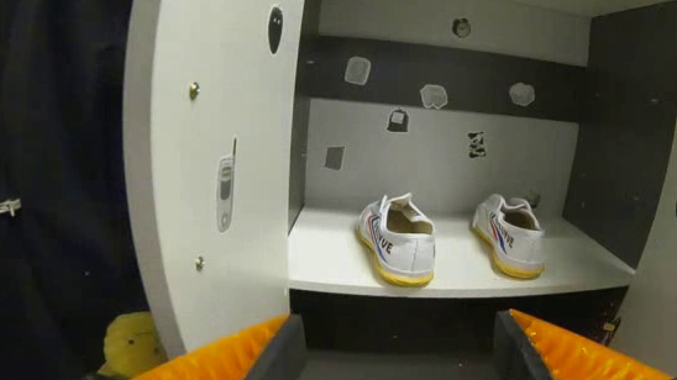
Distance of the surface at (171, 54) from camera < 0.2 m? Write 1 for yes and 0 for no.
1

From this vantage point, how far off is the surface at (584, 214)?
0.589 m

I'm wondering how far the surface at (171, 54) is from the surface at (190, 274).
0.121 m

